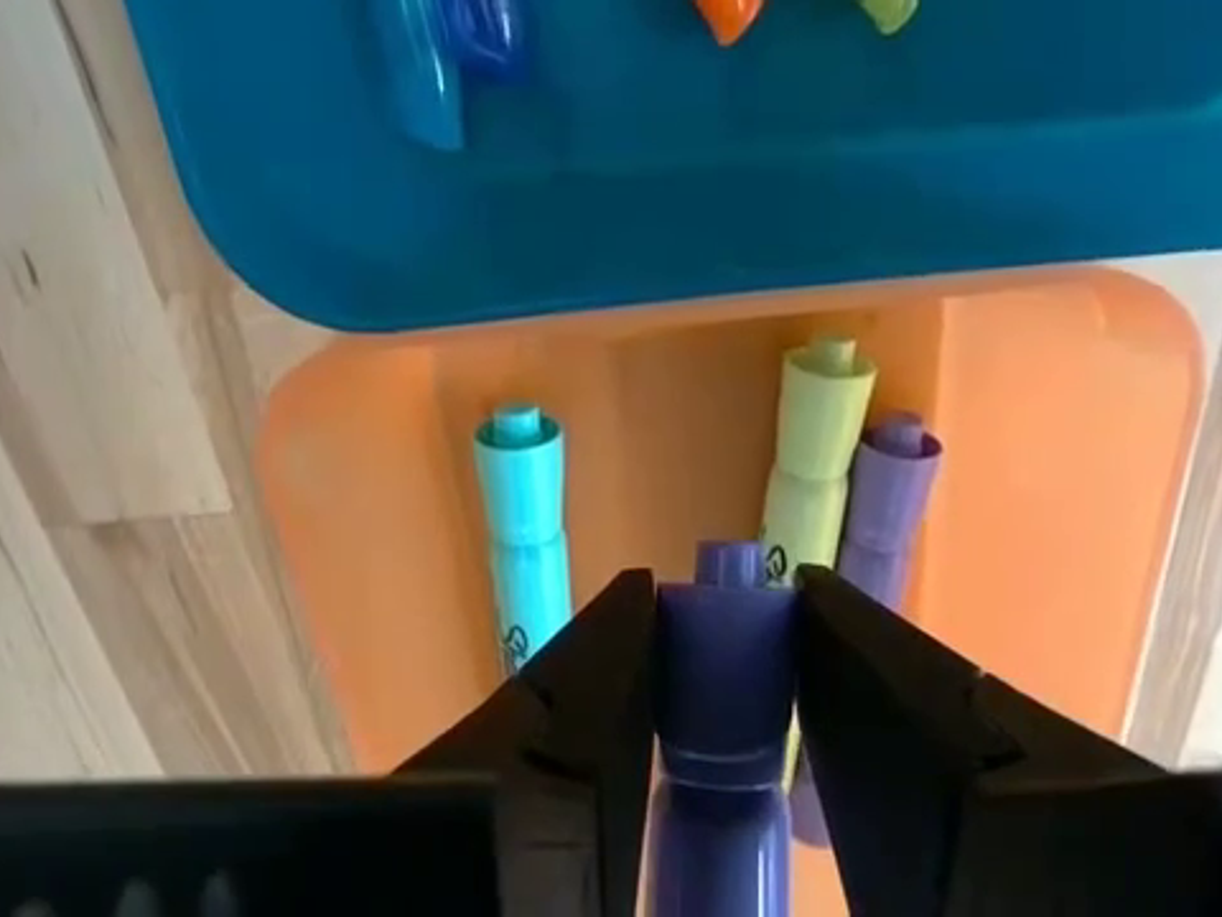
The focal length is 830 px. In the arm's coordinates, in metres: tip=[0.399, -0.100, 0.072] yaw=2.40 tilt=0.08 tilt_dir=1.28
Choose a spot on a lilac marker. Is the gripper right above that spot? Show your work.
Lilac marker: pixel (892, 523)
Going straight down, the gripper lands at: (735, 596)
Gap right in the picture ≈ 0.043 m
Gap up in the picture ≈ -0.025 m (measured in the arm's xy plane; from this camera angle, the point appears above the landing spot)
Picture right, in the arm's axes = (cos(yaw), sin(yaw)) = (cos(2.40), sin(2.40)) = (-0.737, 0.675)
Picture up, in the arm's axes = (-sin(yaw), cos(yaw)) = (-0.675, -0.737)
Move = gap right · picture right + gap up · picture up = 0.043 · (-0.737, 0.675) + (-0.025) · (-0.675, -0.737) = (-0.015, 0.047) m
Target = tip + move = (0.399, -0.100) + (-0.015, 0.047) = (0.384, -0.053) m
Length of the move = √((-0.015)² + 0.047²) = 0.049 m
Lined up (within 0.02 m)? 0.049 ≥ 0.02, so no
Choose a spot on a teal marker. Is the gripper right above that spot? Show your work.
Teal marker: pixel (520, 536)
Going straight down, the gripper lands at: (735, 596)
Gap right in the picture ≈ -0.037 m
Gap up in the picture ≈ -0.029 m (measured in the arm's xy plane; from this camera angle, the point appears above the landing spot)
Picture right, in the arm's axes = (cos(yaw), sin(yaw)) = (cos(2.40), sin(2.40)) = (-0.737, 0.675)
Picture up, in the arm's axes = (-sin(yaw), cos(yaw)) = (-0.675, -0.737)
Move = gap right · picture right + gap up · picture up = -0.037 · (-0.737, 0.675) + (-0.029) · (-0.675, -0.737) = (0.047, -0.004) m
Target = tip + move = (0.399, -0.100) + (0.047, -0.004) = (0.446, -0.104) m
Length of the move = √(0.047² + (-0.004)²) = 0.047 m
Lined up (within 0.02 m)? 0.047 ≥ 0.02, so no
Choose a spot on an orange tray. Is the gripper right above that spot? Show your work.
Orange tray: pixel (1019, 459)
Going straight down, the gripper lands at: (735, 596)
Gap right in the picture ≈ 0.077 m
Gap up in the picture ≈ -0.018 m (measured in the arm's xy plane; from this camera angle, the point appears above the landing spot)
Picture right, in the arm's axes = (cos(yaw), sin(yaw)) = (cos(2.40), sin(2.40)) = (-0.737, 0.675)
Picture up, in the arm's axes = (-sin(yaw), cos(yaw)) = (-0.675, -0.737)
Move = gap right · picture right + gap up · picture up = 0.077 · (-0.737, 0.675) + (-0.018) · (-0.675, -0.737) = (-0.045, 0.065) m
Target = tip + move = (0.399, -0.100) + (-0.045, 0.065) = (0.354, -0.035) m
Length of the move = √((-0.045)² + 0.065²) = 0.079 m
Lined up (within 0.02 m)? 0.079 ≥ 0.02, so no
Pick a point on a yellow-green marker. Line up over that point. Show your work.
Yellow-green marker: pixel (815, 472)
Going straight down, the gripper lands at: (735, 596)
Gap right in the picture ≈ 0.025 m
Gap up in the picture ≈ -0.012 m (measured in the arm's xy plane; from this camera angle, the point appears above the landing spot)
Picture right, in the arm's axes = (cos(yaw), sin(yaw)) = (cos(2.40), sin(2.40)) = (-0.737, 0.675)
Picture up, in the arm's axes = (-sin(yaw), cos(yaw)) = (-0.675, -0.737)
Move = gap right · picture right + gap up · picture up = 0.025 · (-0.737, 0.675) + (-0.012) · (-0.675, -0.737) = (-0.010, 0.026) m
Target = tip + move = (0.399, -0.100) + (-0.010, 0.026) = (0.389, -0.074) m
Length of the move = √((-0.010)² + 0.026²) = 0.028 m
Lined up before moving (within 0.02 m)? 0.028 ≥ 0.02, so no
